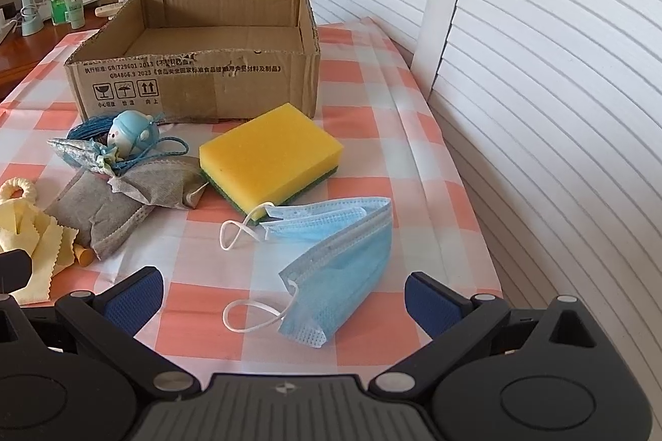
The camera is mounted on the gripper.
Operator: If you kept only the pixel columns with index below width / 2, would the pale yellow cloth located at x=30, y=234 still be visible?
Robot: yes
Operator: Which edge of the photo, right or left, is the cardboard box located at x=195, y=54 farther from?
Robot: right
